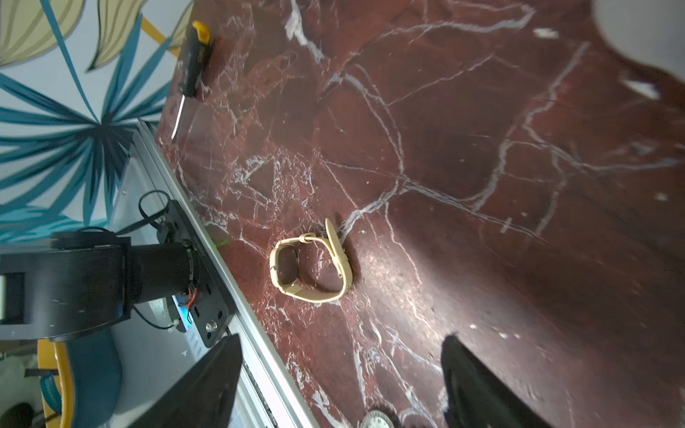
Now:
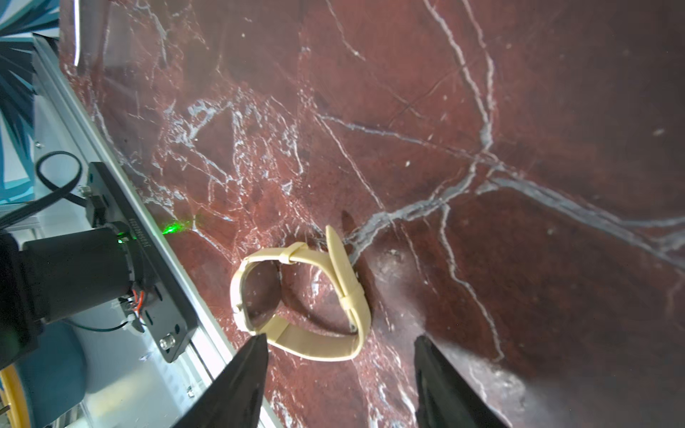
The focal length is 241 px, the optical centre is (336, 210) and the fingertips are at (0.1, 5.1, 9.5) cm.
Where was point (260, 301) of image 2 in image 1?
[285, 277]
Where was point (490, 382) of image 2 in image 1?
[416, 301]
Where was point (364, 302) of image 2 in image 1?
[347, 265]
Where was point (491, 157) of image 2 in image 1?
[404, 175]
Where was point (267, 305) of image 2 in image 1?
[289, 280]
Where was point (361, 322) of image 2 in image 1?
[345, 273]
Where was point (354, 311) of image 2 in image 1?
[340, 265]
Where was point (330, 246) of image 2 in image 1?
[328, 231]
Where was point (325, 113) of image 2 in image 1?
[326, 160]
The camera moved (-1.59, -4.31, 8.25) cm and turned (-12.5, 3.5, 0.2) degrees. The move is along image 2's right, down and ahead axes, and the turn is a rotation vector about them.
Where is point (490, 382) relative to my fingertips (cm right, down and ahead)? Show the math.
Match in image 1: (416, 301)
Lens distortion: small
Without the rotation = (416, 301) rotated by (12.5, -3.5, -0.2) degrees = (396, 243)
Disparity in y = 243 - 382 = -139 px
Pixels from centre = 243 - 210 = 33 px
Depth = (focal length * move down - pixels from centre * move ahead) / disparity = (241 * (-4.31) - 33 * 8.25) / (-139) = (-1038.71 - 272.25) / (-139) = -1310.96 / (-139) = 9.4 cm
Right of the camera: about 6.0 cm
Down from the camera: about 6.3 cm
From the fingertips = (right, down, depth) - fingertips = (6.0, 6.3, 9.4) - (0.1, 5.1, 9.5) = (5.9, 1.2, -0.1) cm
Between the fingers? no
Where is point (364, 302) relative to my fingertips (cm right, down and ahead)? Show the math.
Match in image 1: (347, 265)
Lens distortion: small
Without the rotation = (347, 265) rotated by (12.5, -3.5, -0.2) degrees = (332, 211)
Disparity in y = 211 - 302 = -91 px
Pixels from centre = 211 - 210 = 1 px
Depth = (focal length * move down - pixels from centre * move ahead) / disparity = (241 * (-4.31) - 1 * 8.25) / (-91) = (-1038.71 - 8.25) / (-91) = -1046.96 / (-91) = 11.5 cm
Right of the camera: about 1.3 cm
Down from the camera: about 4.1 cm
From the fingertips = (right, down, depth) - fingertips = (1.3, 4.1, 11.5) - (0.1, 5.1, 9.5) = (1.2, -1.0, 2.0) cm
Between the fingers? no
